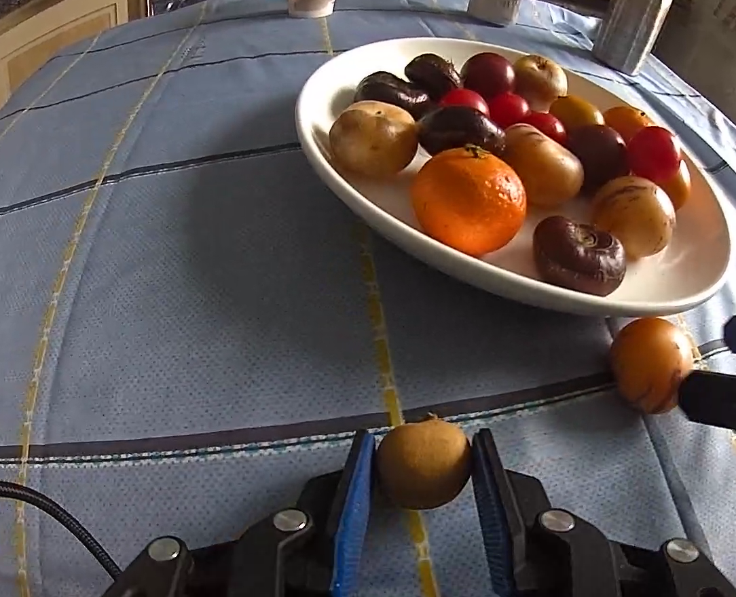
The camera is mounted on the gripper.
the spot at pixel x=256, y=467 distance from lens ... 0.128 meters.
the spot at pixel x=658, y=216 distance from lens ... 0.161 meters.
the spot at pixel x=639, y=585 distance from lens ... 0.052 meters.
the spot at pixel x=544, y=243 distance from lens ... 0.155 meters.
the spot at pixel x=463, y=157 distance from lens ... 0.151 meters.
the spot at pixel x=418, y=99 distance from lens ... 0.220 meters.
